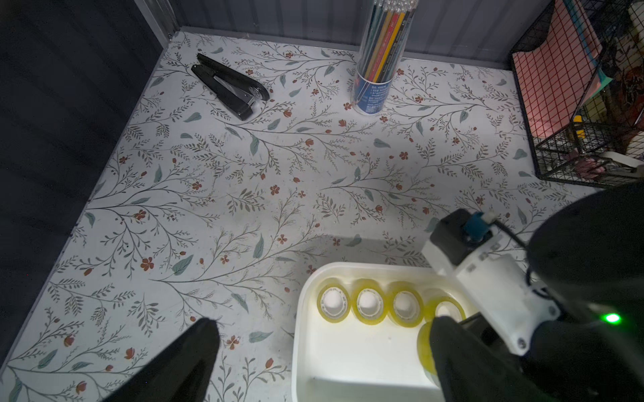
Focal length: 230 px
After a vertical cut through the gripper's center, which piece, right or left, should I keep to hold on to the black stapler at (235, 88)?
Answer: left
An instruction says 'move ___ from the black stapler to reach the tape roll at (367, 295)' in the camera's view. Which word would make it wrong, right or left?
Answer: left
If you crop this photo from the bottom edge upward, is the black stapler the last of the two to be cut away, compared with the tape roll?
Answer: yes
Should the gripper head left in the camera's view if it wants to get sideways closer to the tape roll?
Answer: no
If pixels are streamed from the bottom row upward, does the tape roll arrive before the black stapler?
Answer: yes
